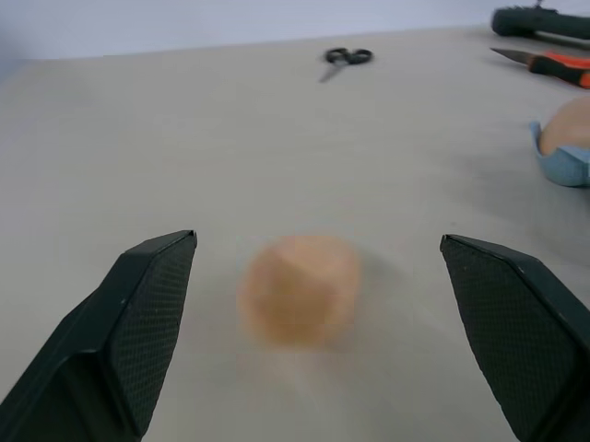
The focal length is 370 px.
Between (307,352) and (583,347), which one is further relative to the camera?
(307,352)

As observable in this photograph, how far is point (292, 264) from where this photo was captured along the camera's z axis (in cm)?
16.6

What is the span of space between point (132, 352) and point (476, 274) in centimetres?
7.4

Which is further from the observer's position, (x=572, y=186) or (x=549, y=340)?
(x=572, y=186)

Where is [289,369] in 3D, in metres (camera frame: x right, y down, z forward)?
(-0.002, 0.047, 0.115)

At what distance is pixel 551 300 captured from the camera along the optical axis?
64mm

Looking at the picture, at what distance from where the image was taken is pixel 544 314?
0.207 ft

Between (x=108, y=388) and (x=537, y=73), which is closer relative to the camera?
(x=108, y=388)

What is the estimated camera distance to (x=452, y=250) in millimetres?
98

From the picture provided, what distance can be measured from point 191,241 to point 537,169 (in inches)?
10.00

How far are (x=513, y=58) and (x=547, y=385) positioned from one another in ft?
1.657

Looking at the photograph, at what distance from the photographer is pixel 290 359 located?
0.390ft

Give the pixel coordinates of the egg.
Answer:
(300, 290)

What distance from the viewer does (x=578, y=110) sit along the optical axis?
0.698 feet

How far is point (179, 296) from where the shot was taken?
8.7 centimetres

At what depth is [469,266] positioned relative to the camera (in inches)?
3.43

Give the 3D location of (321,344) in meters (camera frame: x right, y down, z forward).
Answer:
(0.009, 0.042, 0.125)

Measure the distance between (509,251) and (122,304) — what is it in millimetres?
80
